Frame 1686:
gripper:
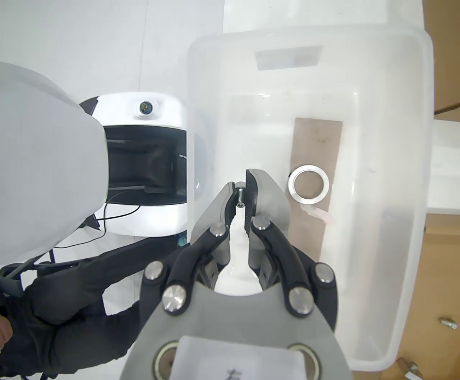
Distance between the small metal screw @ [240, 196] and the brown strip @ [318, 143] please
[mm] 156
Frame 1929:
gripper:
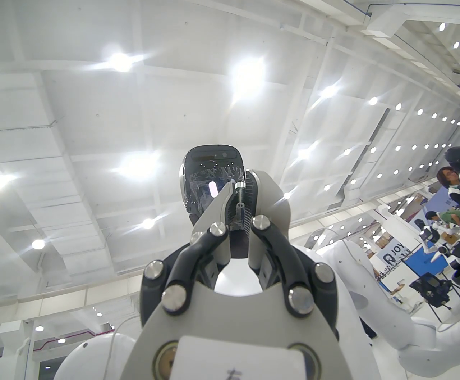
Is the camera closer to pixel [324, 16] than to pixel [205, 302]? nope
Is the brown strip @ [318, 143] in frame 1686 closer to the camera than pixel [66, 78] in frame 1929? yep
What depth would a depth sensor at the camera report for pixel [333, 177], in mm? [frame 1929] 5334
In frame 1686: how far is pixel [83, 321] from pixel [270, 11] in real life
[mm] 1130
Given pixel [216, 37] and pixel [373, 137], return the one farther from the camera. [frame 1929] pixel [373, 137]
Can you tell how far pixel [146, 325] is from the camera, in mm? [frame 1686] 52
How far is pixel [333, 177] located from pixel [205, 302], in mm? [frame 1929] 6122
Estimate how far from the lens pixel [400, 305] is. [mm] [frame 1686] 140
